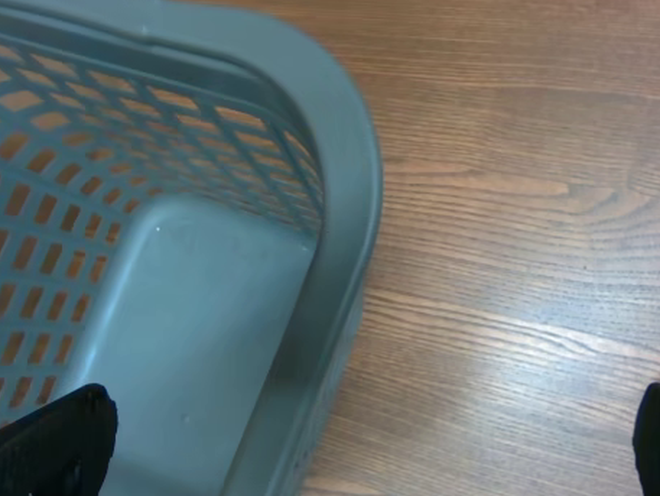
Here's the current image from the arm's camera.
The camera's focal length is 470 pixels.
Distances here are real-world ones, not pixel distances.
- Distance (the spot at pixel column 543, row 288, the spot at pixel column 572, row 62): 21 cm
- farther object (the spot at pixel column 70, row 84 | the spot at pixel column 543, row 288): the spot at pixel column 543, row 288
- distance the spot at pixel column 358, row 159 to the spot at pixel column 20, row 385: 38 cm
- estimated depth of the spot at pixel column 80, row 284: 42 cm
- depth at the spot at pixel column 572, row 62: 41 cm
